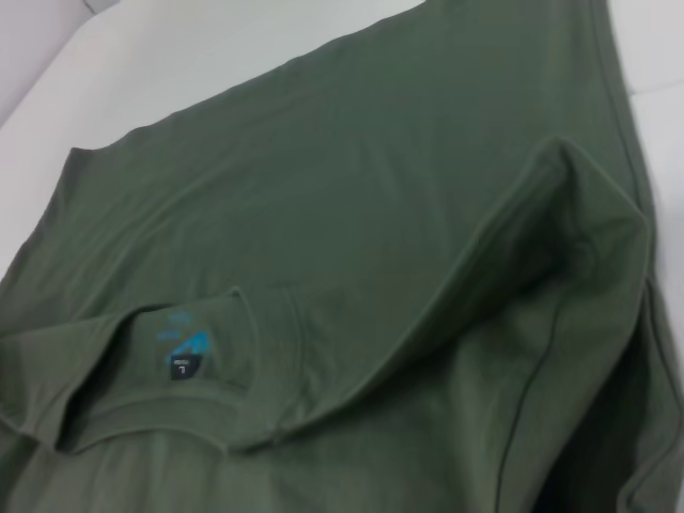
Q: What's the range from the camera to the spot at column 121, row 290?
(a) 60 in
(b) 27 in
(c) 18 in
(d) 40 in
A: c
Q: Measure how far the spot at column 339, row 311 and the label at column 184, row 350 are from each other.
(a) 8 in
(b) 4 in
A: b
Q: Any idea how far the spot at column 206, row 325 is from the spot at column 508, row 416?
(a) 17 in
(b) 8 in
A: b
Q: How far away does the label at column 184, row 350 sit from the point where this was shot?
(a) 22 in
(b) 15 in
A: b
